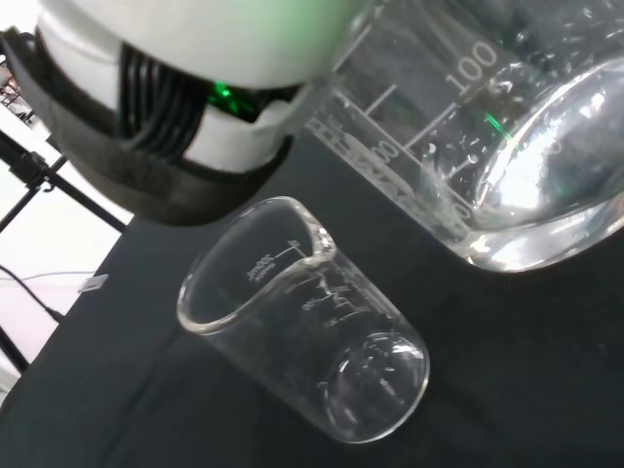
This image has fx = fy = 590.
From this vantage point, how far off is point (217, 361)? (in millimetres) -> 390
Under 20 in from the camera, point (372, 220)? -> Yes
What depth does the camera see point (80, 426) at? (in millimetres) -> 441
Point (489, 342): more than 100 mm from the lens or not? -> Yes
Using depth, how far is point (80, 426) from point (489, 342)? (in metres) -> 0.318
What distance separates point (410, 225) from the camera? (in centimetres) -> 36.3
